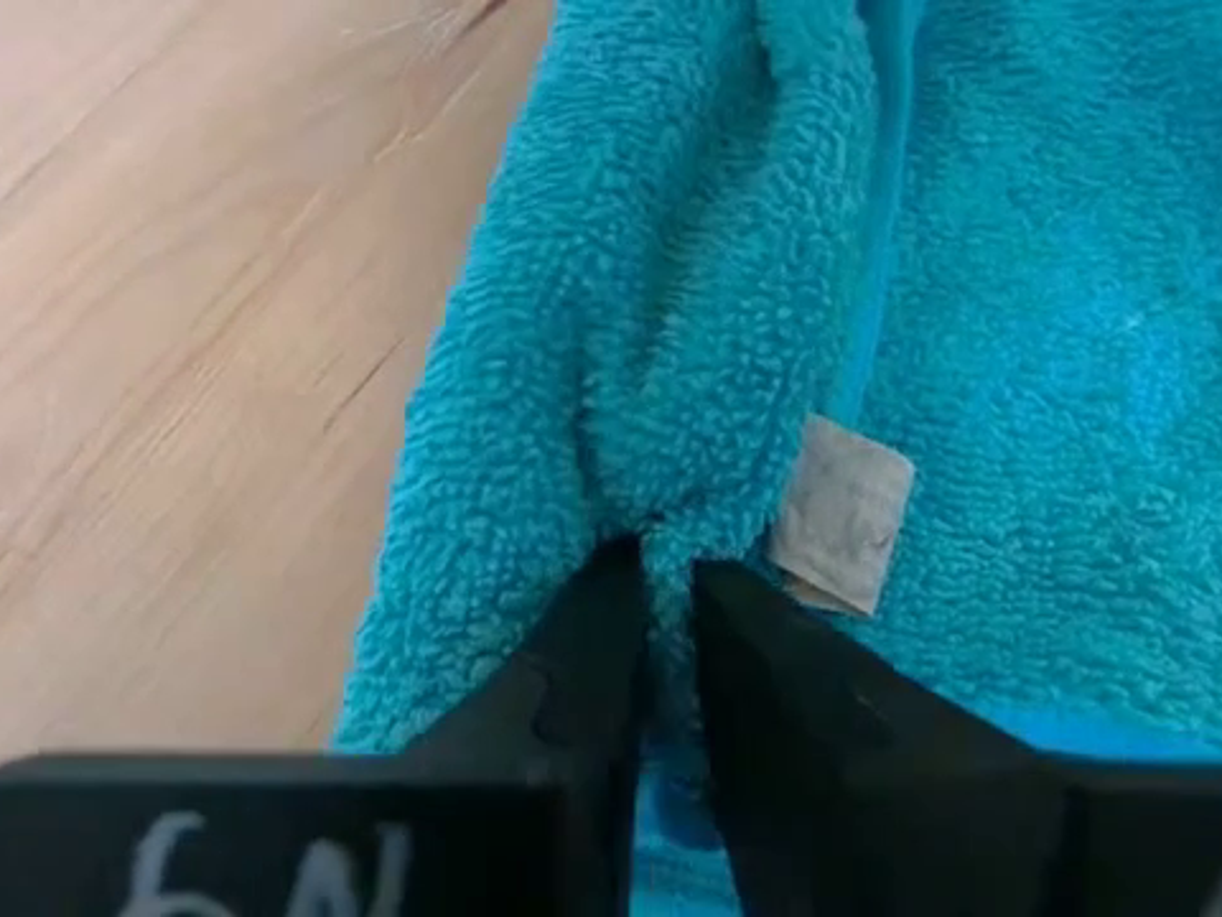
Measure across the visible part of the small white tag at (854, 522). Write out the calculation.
Physical span ≈ 1.6 cm
Opposite edges: (784, 501), (893, 535)
Span in the image = √((893 - 784)² + (535 - 501)²) = 114 px
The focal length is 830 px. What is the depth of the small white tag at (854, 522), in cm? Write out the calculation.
Depth = focal length · physical span / span in the image = 830 · 1.6 / 114 = 11.6 cm
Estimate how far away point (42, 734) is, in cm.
10.5
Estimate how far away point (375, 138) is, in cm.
13.0
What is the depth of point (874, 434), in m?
0.121
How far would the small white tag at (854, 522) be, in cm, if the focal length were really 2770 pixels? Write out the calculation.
Depth = focal length · physical span / span in the image = 2770 · 1.6 / 114 = 38.9 cm
